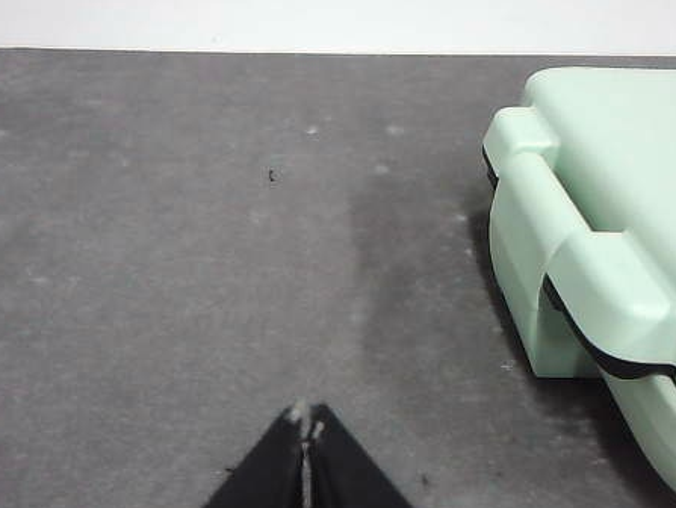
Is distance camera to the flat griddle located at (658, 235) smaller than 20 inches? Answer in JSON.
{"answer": true}
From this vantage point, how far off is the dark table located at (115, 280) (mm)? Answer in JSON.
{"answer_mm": 352}
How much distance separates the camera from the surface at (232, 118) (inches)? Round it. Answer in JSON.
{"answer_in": 21}
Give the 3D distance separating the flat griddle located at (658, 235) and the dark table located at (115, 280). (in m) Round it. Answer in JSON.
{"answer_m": 0.25}
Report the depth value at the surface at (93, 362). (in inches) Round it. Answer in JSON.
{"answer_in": 12}
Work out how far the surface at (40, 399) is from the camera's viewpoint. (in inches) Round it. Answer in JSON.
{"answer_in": 11}
